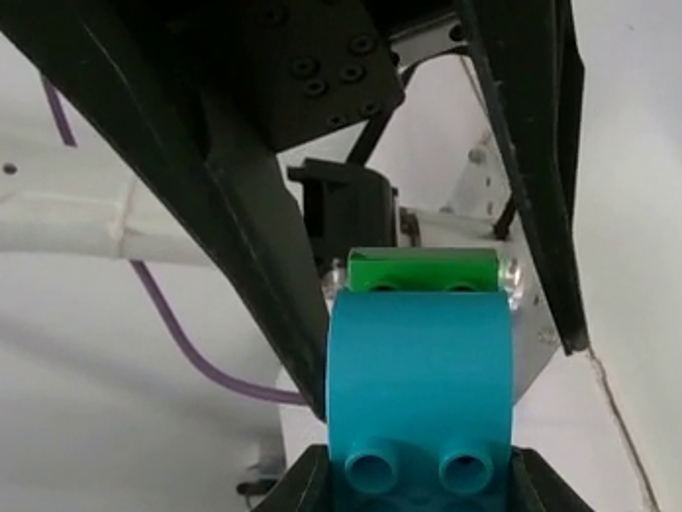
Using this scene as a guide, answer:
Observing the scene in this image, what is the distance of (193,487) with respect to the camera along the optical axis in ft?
4.70

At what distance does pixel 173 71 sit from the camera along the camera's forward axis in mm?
159

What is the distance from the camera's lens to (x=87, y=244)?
0.45 m

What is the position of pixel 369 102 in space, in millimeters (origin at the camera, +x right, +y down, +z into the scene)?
(8, -38, 200)

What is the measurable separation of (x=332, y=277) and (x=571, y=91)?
30.3cm

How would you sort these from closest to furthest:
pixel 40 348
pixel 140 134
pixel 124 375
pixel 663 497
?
pixel 140 134 < pixel 663 497 < pixel 40 348 < pixel 124 375

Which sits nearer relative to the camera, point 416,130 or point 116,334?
point 416,130

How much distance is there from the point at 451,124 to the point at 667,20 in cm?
25.1

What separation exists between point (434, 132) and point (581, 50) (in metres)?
0.21

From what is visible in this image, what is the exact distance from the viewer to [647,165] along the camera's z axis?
0.42 metres

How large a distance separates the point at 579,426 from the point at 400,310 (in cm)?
34.5

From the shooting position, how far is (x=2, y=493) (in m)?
1.30

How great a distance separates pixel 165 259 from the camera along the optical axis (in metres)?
0.47

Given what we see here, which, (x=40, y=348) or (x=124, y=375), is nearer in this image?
(x=40, y=348)

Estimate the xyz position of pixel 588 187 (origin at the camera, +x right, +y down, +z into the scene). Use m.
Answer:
(0.155, -0.043, 0.475)

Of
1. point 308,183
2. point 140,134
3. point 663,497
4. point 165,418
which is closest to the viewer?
point 140,134

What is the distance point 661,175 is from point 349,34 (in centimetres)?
28.9

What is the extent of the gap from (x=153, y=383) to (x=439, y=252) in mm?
1129

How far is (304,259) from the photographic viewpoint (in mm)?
193

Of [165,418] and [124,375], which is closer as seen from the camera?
[124,375]

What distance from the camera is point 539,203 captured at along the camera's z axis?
0.15m

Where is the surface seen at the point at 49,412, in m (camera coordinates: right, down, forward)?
(-0.441, 0.242, 1.214)

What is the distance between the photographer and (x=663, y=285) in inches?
15.66
